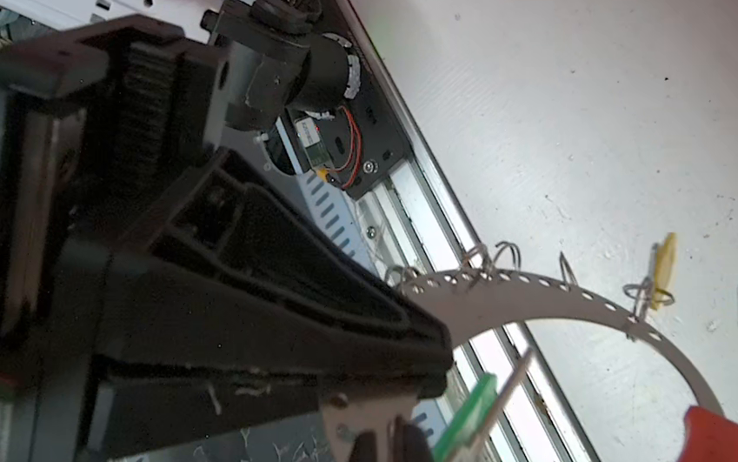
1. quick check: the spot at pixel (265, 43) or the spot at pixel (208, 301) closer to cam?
spot at pixel (208, 301)
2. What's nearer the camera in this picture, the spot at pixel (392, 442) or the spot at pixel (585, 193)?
spot at pixel (392, 442)
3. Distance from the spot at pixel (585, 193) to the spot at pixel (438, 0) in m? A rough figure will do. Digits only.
0.18
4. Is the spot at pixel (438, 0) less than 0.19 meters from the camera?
No.
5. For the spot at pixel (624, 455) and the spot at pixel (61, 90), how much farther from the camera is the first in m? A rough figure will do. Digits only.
0.28
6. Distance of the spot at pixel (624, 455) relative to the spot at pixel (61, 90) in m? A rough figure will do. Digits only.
0.38
